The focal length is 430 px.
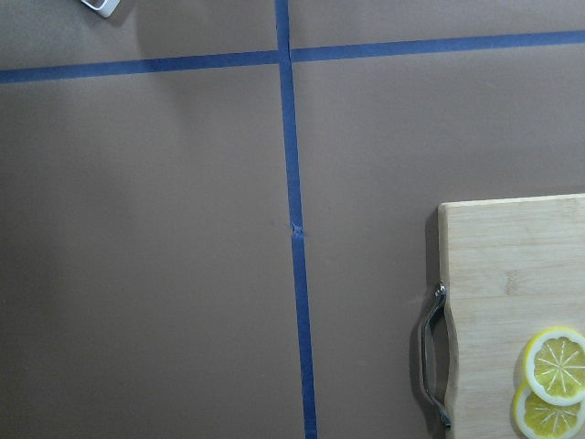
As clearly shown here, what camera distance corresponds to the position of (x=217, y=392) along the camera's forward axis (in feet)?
1.141

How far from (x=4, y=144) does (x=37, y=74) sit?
6.1cm

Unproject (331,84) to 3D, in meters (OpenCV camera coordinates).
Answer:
(0.030, -0.107, 0.330)

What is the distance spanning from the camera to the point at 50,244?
1.111ft

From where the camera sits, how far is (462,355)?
1.085ft

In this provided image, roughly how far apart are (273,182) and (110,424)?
24.1 cm

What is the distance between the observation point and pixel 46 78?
1.080ft

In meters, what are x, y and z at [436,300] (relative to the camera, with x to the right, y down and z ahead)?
(0.113, 0.062, 0.334)

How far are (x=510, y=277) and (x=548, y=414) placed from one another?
0.114 metres

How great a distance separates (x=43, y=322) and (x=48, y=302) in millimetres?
17

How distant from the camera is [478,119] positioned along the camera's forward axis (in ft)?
1.090

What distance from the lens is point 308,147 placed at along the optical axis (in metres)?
0.334

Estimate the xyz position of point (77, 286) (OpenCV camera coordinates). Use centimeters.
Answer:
(-17.3, 5.2, 34.1)

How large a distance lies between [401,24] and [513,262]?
202 millimetres

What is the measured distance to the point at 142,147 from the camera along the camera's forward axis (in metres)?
0.333

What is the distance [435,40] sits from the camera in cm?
32.8

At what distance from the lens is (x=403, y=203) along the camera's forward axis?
0.337 metres

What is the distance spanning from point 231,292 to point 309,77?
18.0cm
